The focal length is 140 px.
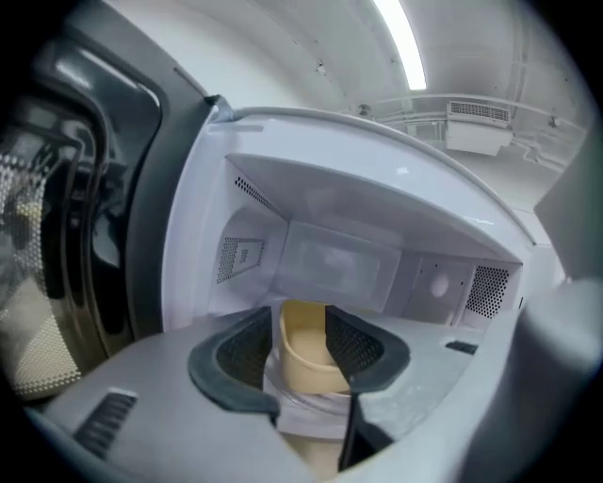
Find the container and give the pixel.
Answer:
(306,355)

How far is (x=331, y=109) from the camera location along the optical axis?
73.54 inches
